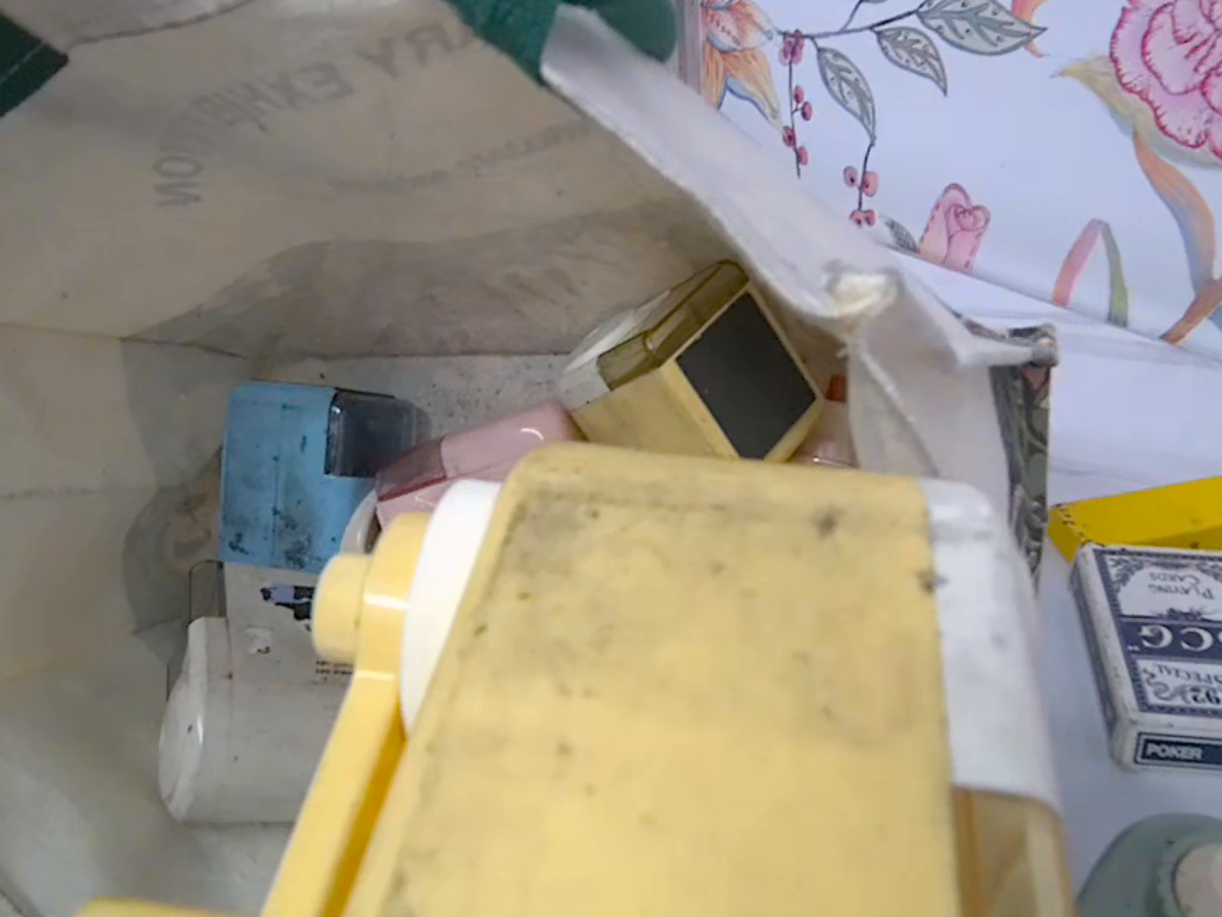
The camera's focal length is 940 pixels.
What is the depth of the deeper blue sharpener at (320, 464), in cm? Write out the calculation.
Real size ≈ 6.6 cm
Edge pixels: (308, 571), (330, 387)
Apparent size = √((330 − 308)² + (571 − 387)²) = 185 px
Depth = focal length × real size ÷ apparent size = 940 × 6.6 ÷ 185 = 33.5 cm
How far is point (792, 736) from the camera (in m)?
0.09
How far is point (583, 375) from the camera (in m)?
0.31
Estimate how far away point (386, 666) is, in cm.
11.3
